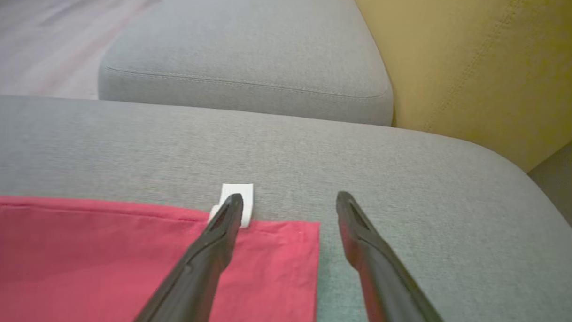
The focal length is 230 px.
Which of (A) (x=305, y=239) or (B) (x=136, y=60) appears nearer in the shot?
(A) (x=305, y=239)

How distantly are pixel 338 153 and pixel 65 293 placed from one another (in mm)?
239

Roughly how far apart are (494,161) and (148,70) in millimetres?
526

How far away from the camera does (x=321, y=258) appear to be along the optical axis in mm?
161

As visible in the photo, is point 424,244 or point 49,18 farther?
point 49,18

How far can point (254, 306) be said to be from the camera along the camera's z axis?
0.13 meters

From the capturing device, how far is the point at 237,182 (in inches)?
7.88

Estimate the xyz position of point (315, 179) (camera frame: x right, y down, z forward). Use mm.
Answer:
(27, 17, 214)

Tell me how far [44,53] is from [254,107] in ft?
4.14

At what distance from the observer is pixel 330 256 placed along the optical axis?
0.16 m

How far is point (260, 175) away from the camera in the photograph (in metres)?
0.21

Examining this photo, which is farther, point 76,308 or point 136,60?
point 136,60

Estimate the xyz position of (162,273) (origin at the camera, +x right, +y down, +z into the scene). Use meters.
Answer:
(-0.076, 0.069, 0.135)

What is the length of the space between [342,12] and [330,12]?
4.2 centimetres

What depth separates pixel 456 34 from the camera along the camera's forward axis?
340mm

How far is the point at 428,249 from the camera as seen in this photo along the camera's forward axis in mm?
177

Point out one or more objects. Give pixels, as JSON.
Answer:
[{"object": "white tag", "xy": [247, 207]}]

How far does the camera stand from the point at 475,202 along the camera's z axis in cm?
22.2
